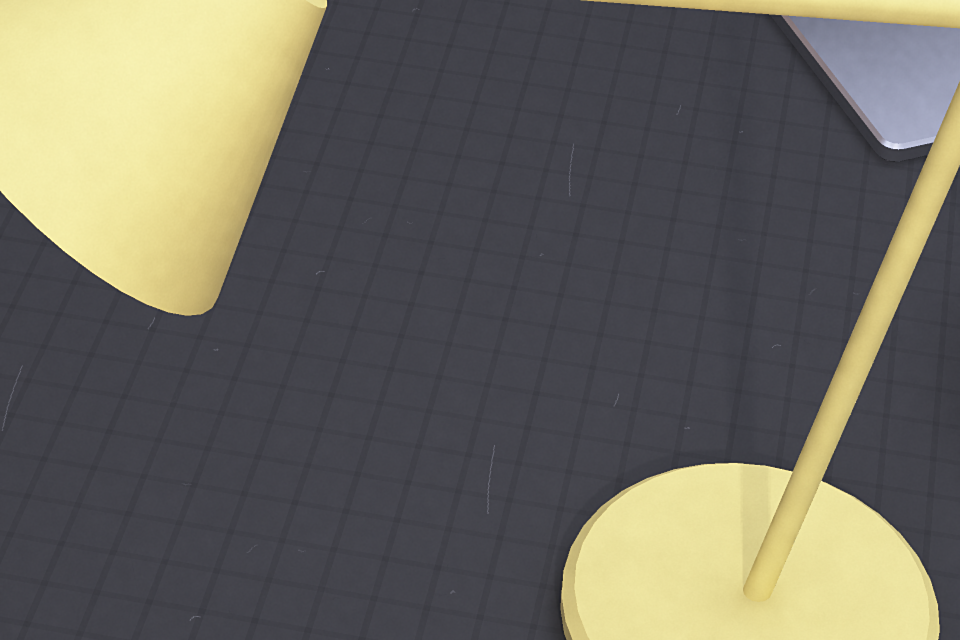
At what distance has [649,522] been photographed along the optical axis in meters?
1.042

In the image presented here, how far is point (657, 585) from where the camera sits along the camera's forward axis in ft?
3.335

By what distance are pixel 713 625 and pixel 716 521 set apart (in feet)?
0.190

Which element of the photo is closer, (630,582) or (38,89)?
(38,89)

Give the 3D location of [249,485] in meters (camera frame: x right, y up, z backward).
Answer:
(-0.102, -0.073, -1.073)

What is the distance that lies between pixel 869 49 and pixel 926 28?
0.130 ft

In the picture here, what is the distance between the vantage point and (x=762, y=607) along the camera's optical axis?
101.0 centimetres

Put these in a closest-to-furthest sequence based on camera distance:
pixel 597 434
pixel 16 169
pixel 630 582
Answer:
1. pixel 16 169
2. pixel 630 582
3. pixel 597 434

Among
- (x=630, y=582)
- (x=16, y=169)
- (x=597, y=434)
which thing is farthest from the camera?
(x=597, y=434)

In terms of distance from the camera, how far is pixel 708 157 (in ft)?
4.113

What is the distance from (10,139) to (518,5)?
0.692 m

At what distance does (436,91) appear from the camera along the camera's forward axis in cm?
128.4

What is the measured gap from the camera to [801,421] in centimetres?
111.6

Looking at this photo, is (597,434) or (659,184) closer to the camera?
(597,434)

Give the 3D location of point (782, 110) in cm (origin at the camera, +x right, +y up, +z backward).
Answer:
(16.0, 11.1, -128.5)

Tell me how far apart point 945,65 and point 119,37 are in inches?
27.85

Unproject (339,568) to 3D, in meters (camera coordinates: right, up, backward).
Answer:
(-0.060, -0.106, -1.040)

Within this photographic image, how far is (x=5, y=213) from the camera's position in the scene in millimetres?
1198

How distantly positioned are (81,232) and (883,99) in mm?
680

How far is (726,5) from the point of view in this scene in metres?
0.783

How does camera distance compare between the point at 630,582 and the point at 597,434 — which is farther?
the point at 597,434

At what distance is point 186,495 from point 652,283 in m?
0.259

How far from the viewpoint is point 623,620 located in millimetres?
1002
